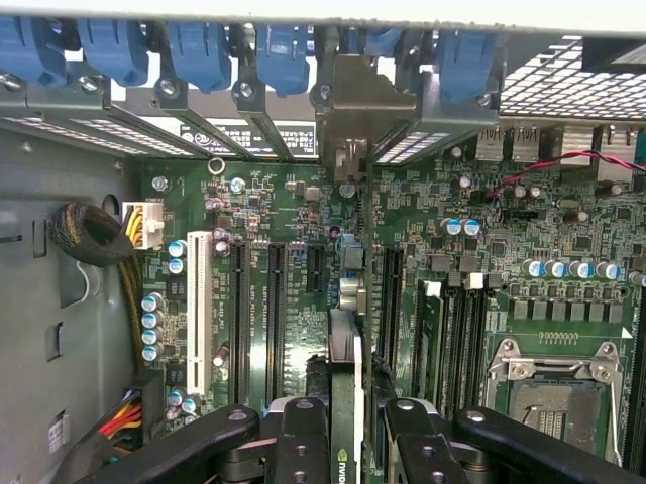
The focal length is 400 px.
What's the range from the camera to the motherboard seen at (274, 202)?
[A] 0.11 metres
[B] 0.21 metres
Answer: [B] 0.21 metres
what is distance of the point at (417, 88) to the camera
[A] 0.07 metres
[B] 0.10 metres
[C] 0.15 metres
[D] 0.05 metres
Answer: [B] 0.10 metres
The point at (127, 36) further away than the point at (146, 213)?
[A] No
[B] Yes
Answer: [A] No
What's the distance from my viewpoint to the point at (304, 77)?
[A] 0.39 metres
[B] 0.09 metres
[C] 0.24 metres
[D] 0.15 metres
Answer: [B] 0.09 metres
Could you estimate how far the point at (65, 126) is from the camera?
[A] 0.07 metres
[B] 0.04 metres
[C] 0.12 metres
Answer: [C] 0.12 metres
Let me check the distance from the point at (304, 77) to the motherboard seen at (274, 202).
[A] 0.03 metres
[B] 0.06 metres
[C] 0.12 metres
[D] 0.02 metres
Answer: [C] 0.12 metres
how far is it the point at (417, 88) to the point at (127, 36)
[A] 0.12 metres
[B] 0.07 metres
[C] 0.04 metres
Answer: [B] 0.07 metres
